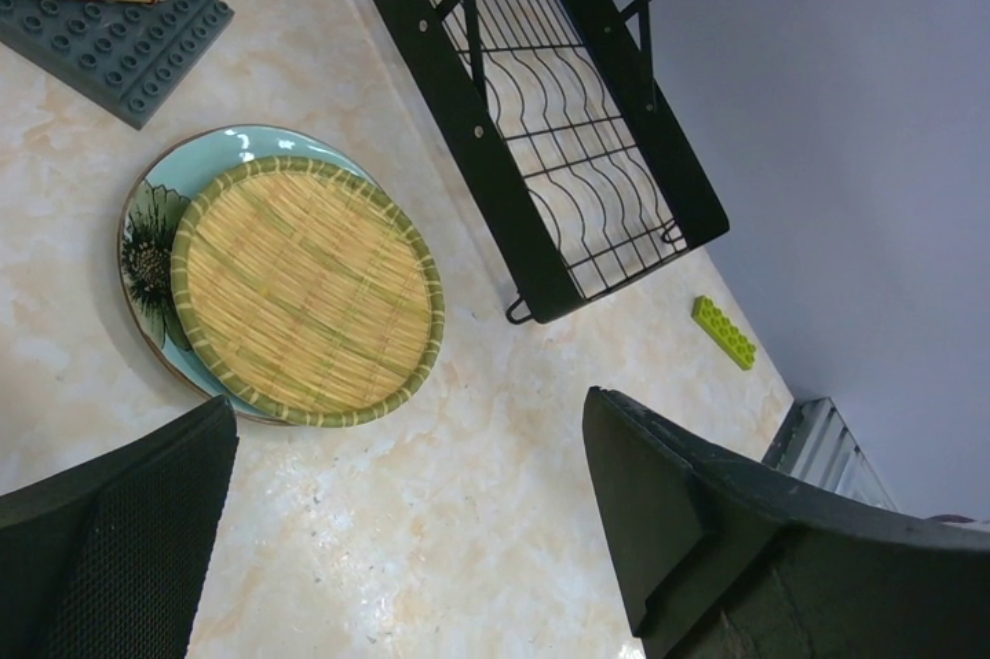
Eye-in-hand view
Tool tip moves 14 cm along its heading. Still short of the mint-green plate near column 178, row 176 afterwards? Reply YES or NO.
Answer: YES
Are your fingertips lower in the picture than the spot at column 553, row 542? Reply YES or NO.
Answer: NO
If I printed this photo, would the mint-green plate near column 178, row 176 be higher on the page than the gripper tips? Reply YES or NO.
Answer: YES
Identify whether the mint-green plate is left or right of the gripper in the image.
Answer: left
